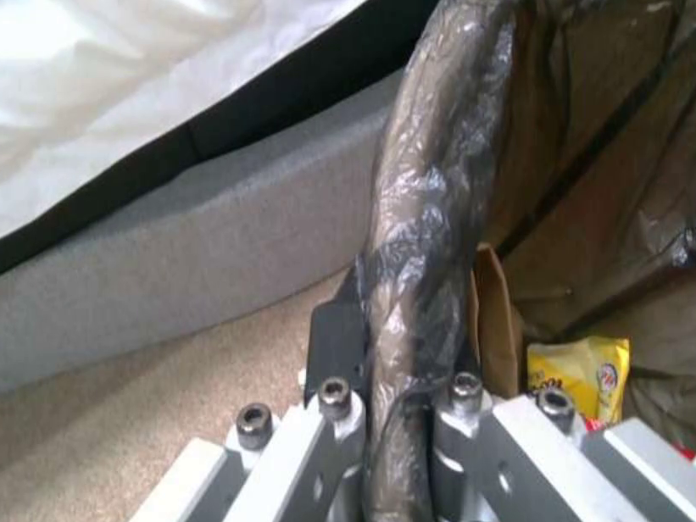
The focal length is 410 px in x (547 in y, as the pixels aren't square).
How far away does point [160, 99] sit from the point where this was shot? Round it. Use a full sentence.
The camera is separated from point [160, 99] by 33 centimeters.
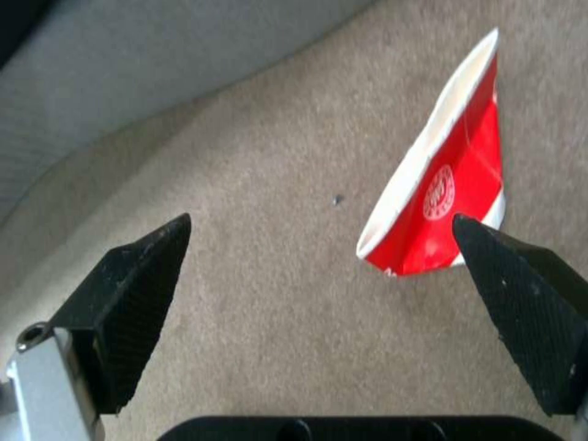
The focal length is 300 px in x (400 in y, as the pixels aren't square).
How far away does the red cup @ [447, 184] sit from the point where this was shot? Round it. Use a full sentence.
The camera is separated from the red cup @ [447, 184] by 26 centimeters.
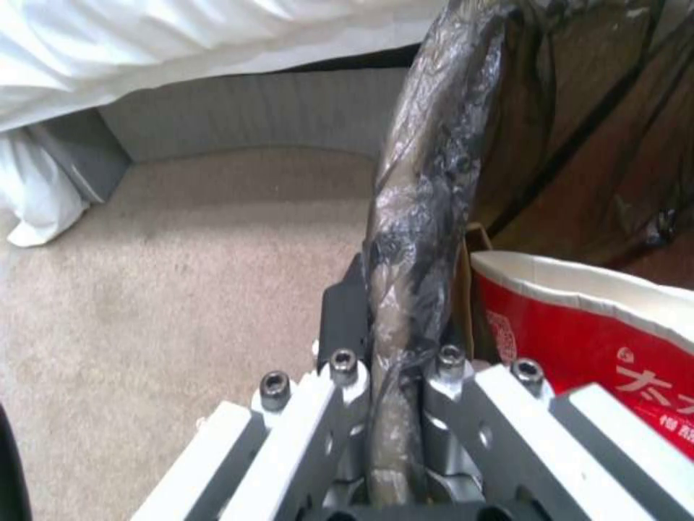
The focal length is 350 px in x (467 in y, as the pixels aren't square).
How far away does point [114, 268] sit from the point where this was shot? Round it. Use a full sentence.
The camera is separated from point [114, 268] by 69 centimeters.
